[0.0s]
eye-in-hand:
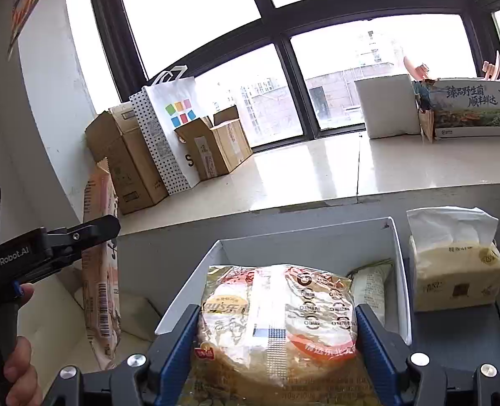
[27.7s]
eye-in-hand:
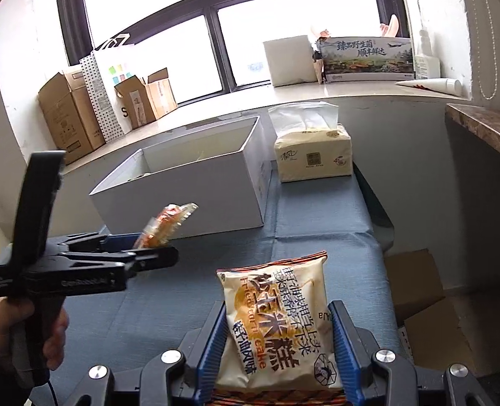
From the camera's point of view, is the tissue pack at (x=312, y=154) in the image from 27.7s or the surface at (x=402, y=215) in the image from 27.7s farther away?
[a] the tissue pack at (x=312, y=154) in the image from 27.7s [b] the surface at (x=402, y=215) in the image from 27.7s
b

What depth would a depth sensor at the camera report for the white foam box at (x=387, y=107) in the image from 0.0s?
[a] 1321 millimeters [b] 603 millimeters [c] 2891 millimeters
b

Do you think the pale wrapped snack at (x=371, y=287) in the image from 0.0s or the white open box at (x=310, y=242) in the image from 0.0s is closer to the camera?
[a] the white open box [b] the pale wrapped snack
b

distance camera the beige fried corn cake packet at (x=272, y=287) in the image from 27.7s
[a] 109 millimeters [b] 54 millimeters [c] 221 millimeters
a

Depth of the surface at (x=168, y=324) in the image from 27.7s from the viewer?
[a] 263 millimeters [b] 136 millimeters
a

